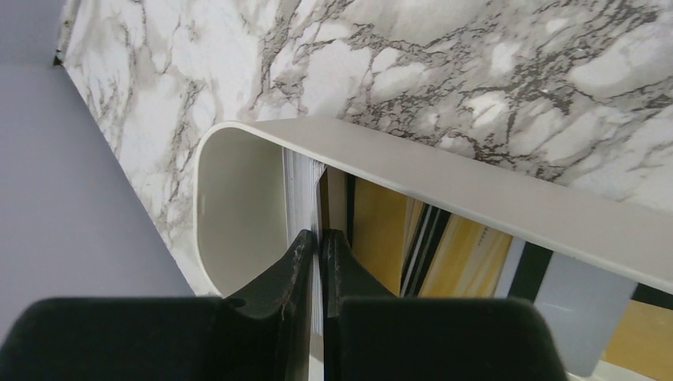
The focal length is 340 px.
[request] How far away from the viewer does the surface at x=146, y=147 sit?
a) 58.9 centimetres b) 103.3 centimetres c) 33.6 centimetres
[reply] c)
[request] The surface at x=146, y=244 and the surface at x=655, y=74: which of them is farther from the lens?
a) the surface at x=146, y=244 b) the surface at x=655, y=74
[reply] a)
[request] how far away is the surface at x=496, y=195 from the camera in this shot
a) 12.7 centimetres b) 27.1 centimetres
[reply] a)
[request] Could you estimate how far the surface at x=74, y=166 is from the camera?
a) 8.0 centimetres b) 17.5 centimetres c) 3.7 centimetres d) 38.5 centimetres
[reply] d)
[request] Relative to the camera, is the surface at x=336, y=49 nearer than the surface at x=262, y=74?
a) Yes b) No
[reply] a)
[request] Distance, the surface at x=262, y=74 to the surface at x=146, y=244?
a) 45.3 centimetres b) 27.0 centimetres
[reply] b)
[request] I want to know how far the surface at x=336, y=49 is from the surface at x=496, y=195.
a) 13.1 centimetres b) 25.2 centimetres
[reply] a)
